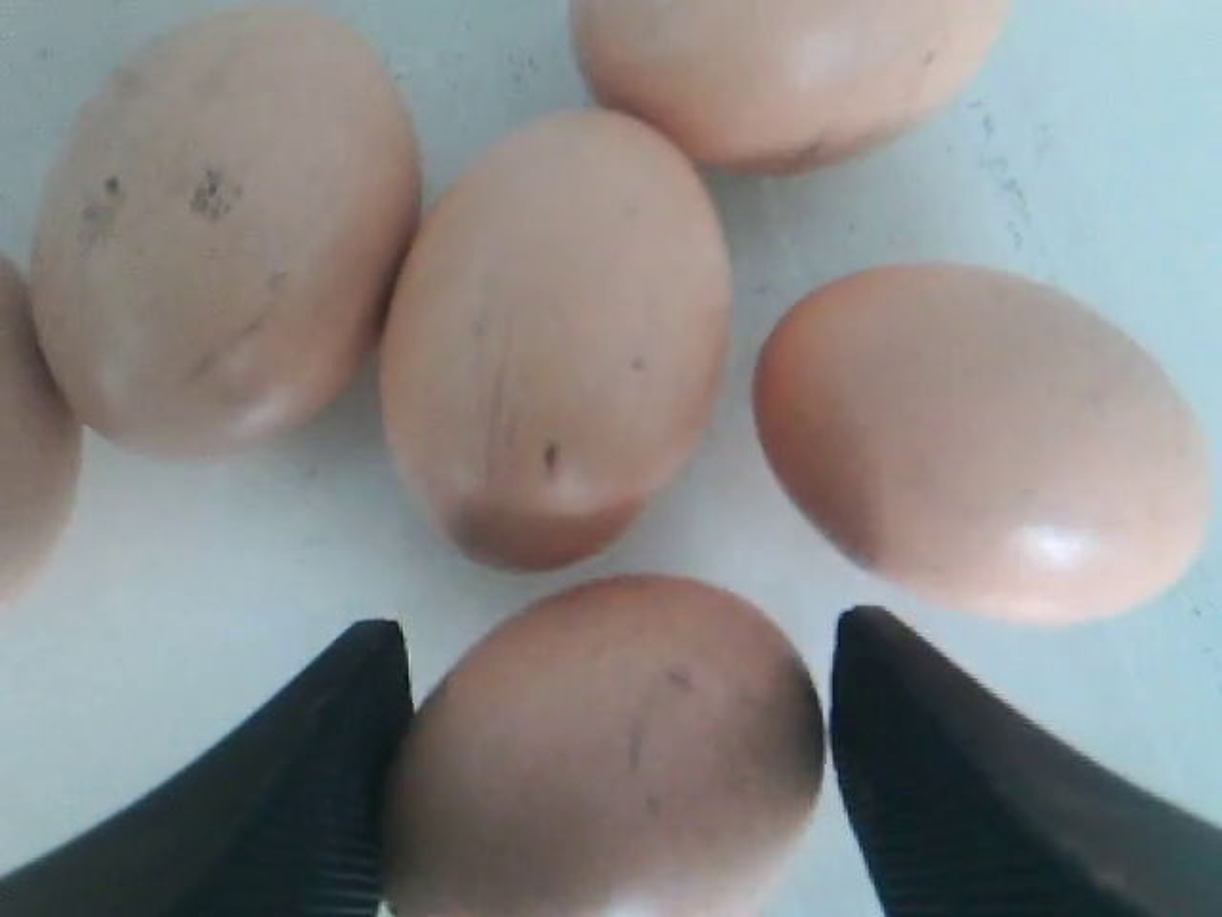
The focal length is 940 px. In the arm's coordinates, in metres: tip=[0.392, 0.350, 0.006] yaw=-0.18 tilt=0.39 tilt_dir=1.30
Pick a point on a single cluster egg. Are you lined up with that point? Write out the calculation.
Single cluster egg: at (611, 767)
Spot straight below the gripper: (620, 685)
Gap right in the image ~ -0.003 m
Gap up in the image ~ -0.002 m
Image right, in the arm's axes = (cos(yaw), sin(yaw)) = (cos(-0.18), sin(-0.18)) = (0.984, -0.179)
Image up, in the arm's axes = (-sin(yaw), cos(yaw)) = (0.179, 0.984)
Move = gap right * image right + gap up * image up = -0.003 * (0.984, -0.179) + (-0.002) * (0.179, 0.984) = (-0.003, -0.001) m
Goal = tip + move = (0.392, 0.350) + (-0.003, -0.001) = (0.389, 0.349) m
Length of the move = sqrt((-0.003)**2 + (-0.001)**2) = 0.003 m
Lined up (within 0.02 m)? 0.003 < 0.02, so yes
